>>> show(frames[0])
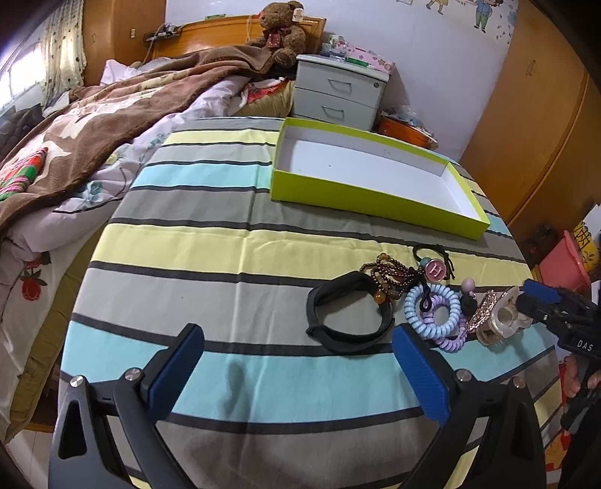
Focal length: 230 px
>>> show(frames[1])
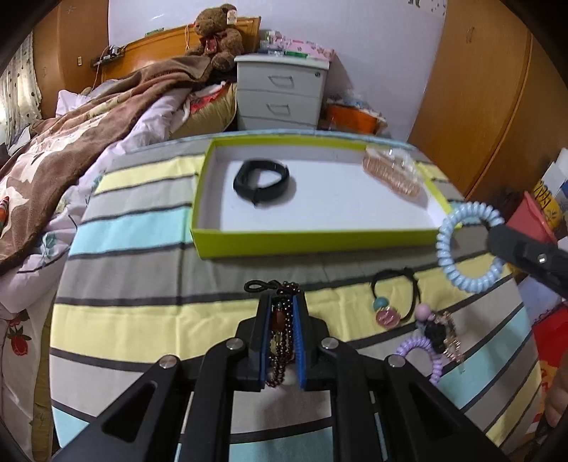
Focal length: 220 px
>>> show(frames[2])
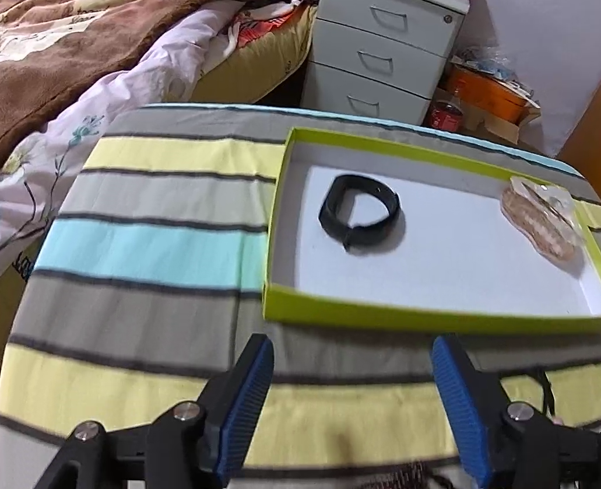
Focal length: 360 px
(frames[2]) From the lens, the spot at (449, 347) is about 10.0 cm away.
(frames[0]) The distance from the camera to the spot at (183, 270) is 16.2 cm.
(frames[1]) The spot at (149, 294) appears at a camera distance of 14.8 cm.
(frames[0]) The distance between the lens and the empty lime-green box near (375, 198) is 20.6 cm.
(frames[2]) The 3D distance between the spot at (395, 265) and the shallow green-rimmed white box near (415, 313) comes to 5.8 cm.
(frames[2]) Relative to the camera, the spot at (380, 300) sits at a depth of 21.8 cm.
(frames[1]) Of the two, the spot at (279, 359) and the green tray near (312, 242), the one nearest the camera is the spot at (279, 359).
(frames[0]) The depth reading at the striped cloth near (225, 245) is 18.1 cm.
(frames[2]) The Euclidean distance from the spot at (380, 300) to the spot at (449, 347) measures 11.8 cm.
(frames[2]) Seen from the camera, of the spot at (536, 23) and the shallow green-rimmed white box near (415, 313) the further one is the spot at (536, 23).
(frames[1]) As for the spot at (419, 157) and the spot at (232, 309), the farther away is the spot at (419, 157).
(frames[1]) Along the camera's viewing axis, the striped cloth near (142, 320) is 13.4 cm out.
